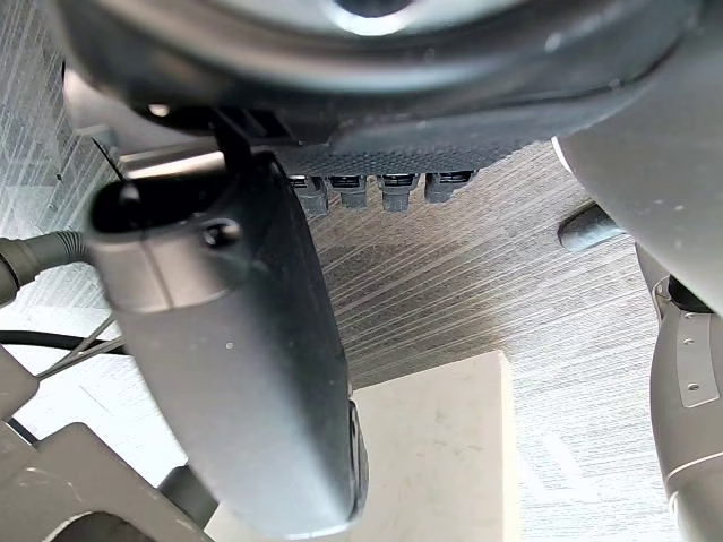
**Point 201,271 from point 439,401, distance?
A. 15.8 inches B. 31.5 inches**
B

**Is point 439,401 nearer to the point the photo was taken from than point 298,175?
A. Yes B. No**
B

**Is point 437,448 nearer than 40 inches to the camera or not?
A. Yes B. No**
A

**Taking depth into account, what's the distance between point 499,327 and point 686,235?
A. 44.0 inches B. 29.2 inches**
B

**What's the distance from my viewpoint to point 284,286?
A. 3.4 inches B. 2.0 inches**
B

